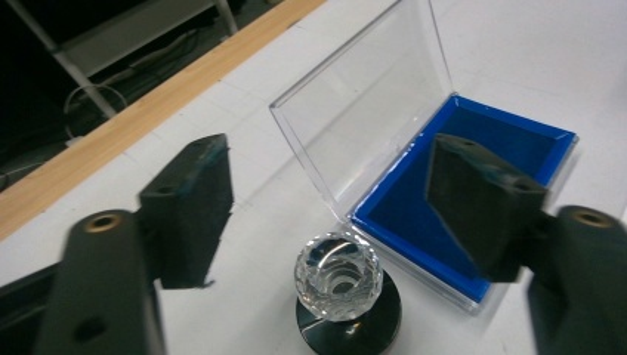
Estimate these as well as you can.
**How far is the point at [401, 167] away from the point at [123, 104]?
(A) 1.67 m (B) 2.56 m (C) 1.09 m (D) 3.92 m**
A

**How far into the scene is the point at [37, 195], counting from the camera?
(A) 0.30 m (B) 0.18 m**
A

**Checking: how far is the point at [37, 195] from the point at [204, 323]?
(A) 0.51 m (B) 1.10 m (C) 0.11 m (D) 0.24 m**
D

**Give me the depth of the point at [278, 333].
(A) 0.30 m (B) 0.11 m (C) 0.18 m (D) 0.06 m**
C

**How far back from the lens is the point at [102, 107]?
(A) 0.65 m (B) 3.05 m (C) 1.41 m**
C

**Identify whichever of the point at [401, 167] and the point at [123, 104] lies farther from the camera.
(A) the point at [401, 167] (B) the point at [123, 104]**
B

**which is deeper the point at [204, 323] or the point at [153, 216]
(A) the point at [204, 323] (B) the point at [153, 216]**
A

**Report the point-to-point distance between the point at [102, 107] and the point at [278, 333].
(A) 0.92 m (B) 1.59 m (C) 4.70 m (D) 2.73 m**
B

